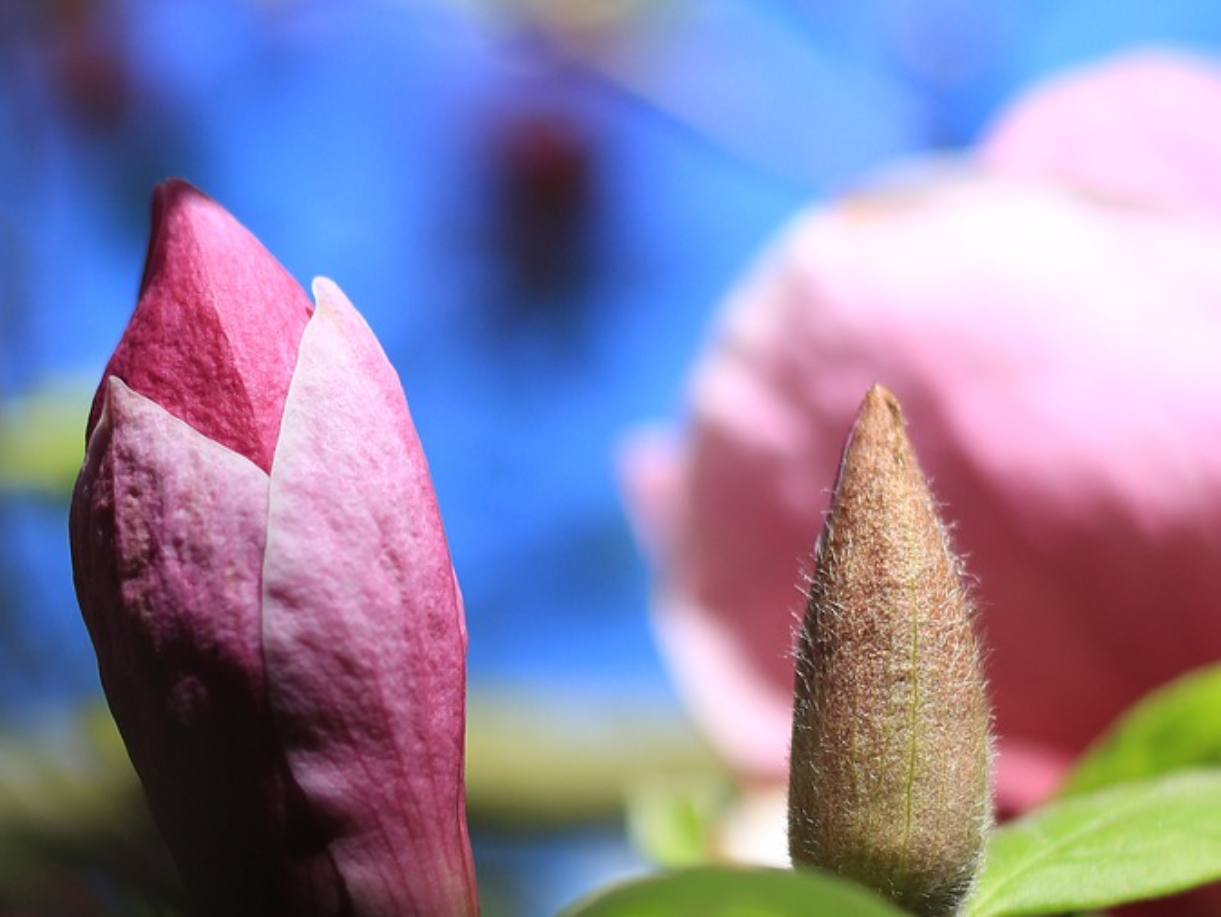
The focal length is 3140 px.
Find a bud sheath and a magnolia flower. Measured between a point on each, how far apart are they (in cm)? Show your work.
Bud sheath: pixel (888, 685), depth ≈ 19.6 cm
Magnolia flower: pixel (281, 626), depth ≈ 18.7 cm
Difference across the image ≈ 3.8 cm
Depth difference = 19.6 - 18.7 = 0.9 cm
Distance = sqrt(difference across the image^2 + depth difference^2) = sqrt(3.8^2 + 0.9^2) = 3.9 cm
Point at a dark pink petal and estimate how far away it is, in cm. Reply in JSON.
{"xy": [368, 660], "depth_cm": 19.0}
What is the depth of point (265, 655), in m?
0.187
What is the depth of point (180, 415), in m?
0.191
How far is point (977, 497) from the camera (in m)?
0.275
